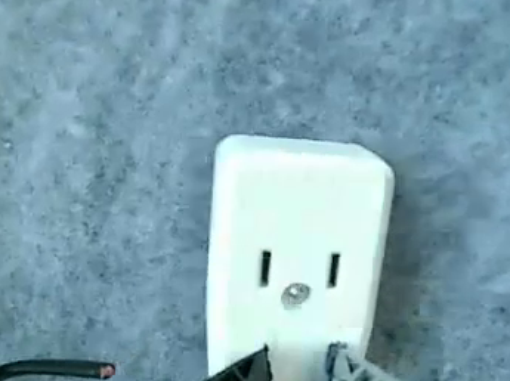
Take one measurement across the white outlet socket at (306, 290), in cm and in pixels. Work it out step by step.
True size ≈ 2.8 cm
Edges: (206, 283), (375, 296)
Size in the image = √((375 − 206)² + (296 − 283)²) = 169 px
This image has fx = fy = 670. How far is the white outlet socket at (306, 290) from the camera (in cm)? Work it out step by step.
Depth = focal length × true size ÷ size in the image = 670 × 2.8 ÷ 169 = 11.1 cm
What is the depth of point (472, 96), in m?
0.10
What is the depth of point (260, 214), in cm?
10.4
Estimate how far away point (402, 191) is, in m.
0.10
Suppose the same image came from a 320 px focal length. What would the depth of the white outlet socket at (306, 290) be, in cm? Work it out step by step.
Depth = focal length × true size ÷ size in the image = 320 × 2.8 ÷ 169 = 5.3 cm
